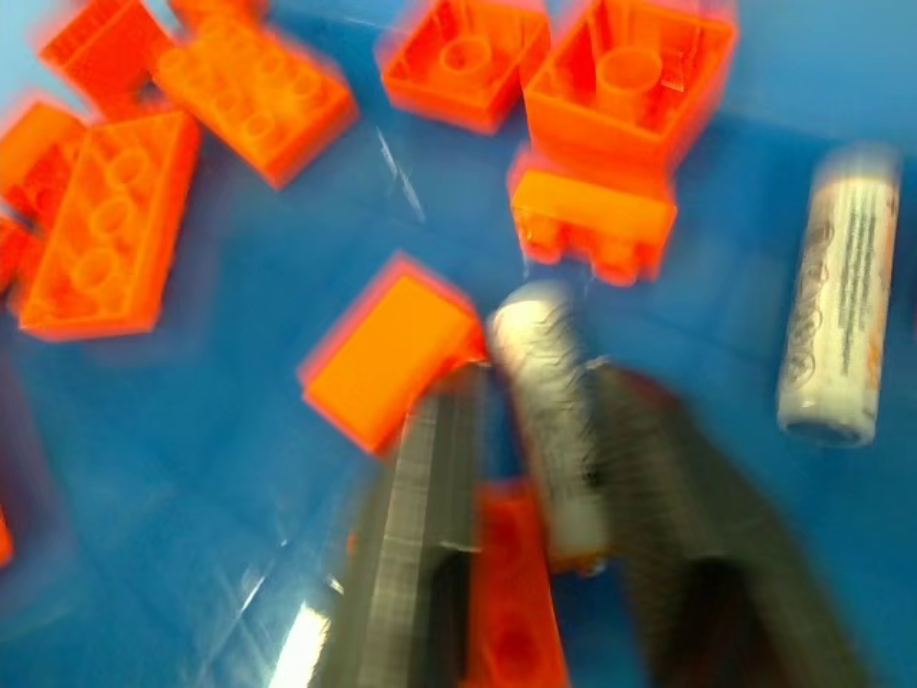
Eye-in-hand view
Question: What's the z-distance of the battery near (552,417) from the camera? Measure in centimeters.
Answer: Roughly 10.1 centimeters.

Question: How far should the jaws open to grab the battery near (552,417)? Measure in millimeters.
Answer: Close to 13 millimeters.

